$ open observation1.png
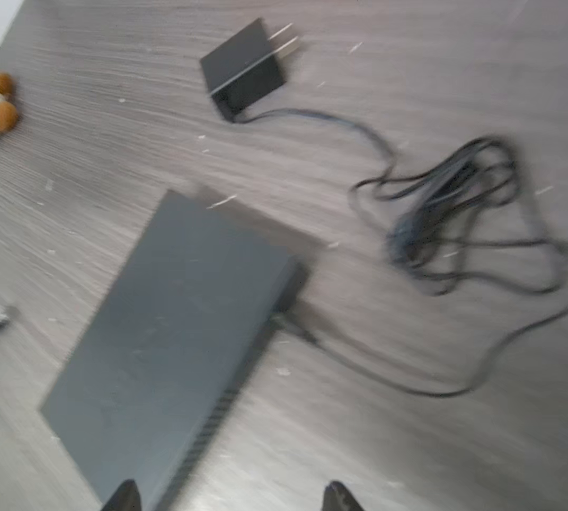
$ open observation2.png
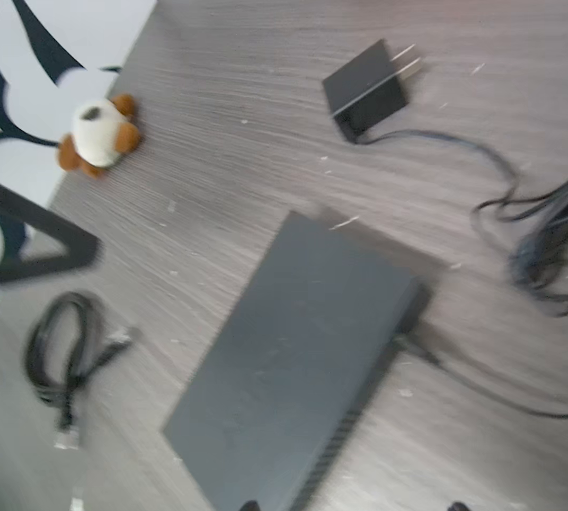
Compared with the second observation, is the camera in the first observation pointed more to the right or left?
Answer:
right
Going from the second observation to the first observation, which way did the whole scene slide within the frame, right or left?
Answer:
left
